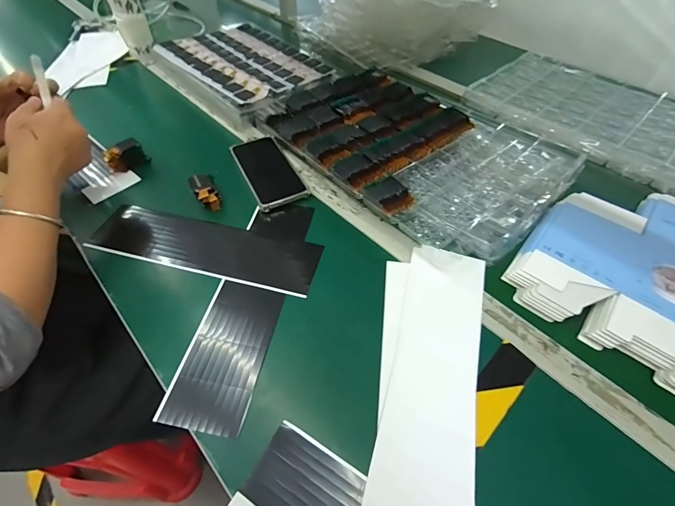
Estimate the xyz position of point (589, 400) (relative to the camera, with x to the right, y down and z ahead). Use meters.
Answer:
(0.255, 0.150, 0.347)

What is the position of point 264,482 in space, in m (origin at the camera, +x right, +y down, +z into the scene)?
(-0.064, 0.203, 0.303)

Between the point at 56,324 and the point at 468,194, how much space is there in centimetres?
60.9

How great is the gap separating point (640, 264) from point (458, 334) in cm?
27.1

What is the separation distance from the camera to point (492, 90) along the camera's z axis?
714 millimetres

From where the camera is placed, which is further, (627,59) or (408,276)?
(627,59)

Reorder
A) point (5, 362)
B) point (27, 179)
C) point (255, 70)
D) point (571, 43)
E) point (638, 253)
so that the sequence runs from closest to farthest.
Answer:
point (5, 362) → point (27, 179) → point (638, 253) → point (255, 70) → point (571, 43)

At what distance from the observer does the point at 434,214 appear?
0.48 metres

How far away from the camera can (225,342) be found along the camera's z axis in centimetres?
48.8

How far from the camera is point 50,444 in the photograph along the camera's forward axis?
476 millimetres

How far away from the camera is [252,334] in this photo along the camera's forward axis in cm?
51.5

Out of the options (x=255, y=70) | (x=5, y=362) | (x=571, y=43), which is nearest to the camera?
(x=5, y=362)

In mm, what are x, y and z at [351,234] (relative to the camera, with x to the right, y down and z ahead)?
(19, -26, 486)

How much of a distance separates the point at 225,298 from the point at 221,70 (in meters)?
0.49

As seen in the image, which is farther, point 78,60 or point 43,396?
point 78,60

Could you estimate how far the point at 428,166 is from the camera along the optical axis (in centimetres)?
55.3

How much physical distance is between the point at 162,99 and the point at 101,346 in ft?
2.03

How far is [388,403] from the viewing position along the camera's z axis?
34.1 cm

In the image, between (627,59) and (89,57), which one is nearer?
(627,59)

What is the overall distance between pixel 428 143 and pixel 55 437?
704 mm

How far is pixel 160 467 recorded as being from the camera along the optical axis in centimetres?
90.7

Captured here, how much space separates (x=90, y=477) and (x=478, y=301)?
104.0cm

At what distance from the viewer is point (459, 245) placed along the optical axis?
42.8 cm
